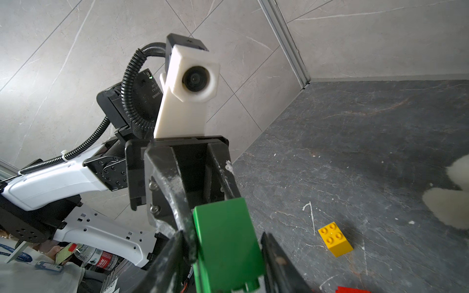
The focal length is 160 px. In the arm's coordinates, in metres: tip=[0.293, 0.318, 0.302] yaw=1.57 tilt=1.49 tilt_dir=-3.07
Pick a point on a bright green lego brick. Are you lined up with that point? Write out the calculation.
Bright green lego brick: pixel (228, 266)
Where the gripper would land if it went straight down: (227, 240)
Error right in the image ≈ 0.004 m
Error up in the image ≈ -0.015 m
Image right, in the arm's axes = (cos(yaw), sin(yaw)) = (cos(1.57), sin(1.57)) = (0.001, 1.000)
Image up, in the arm's axes = (-sin(yaw), cos(yaw)) = (-1.000, 0.001)
Move = error right × image right + error up × image up = 0.004 × (0.001, 1.000) + (-0.015) × (-1.000, 0.001) = (0.015, 0.004) m
New position = tip + move = (0.293, 0.318) + (0.015, 0.004) = (0.308, 0.322) m
Length of the move = √(0.015² + 0.004²) = 0.016 m
Lined up (within 0.02 m)? 0.016 < 0.02, so yes
